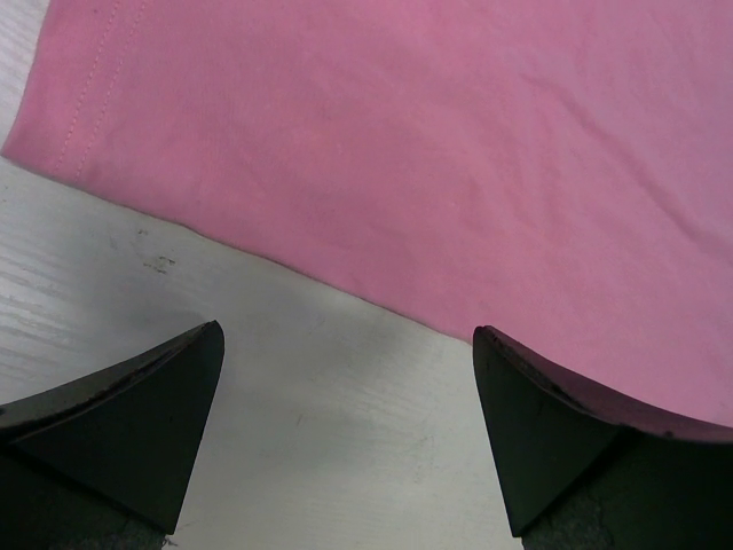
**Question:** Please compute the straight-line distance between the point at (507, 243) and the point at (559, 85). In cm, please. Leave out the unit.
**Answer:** 7.8

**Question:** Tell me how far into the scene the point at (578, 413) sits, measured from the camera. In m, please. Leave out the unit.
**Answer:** 0.078

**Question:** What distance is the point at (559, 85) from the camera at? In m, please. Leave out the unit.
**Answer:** 0.210

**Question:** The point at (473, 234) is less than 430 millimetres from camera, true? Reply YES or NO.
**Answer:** YES

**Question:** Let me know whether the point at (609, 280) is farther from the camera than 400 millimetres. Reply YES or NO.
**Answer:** NO

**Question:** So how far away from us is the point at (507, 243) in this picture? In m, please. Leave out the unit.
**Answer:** 0.214

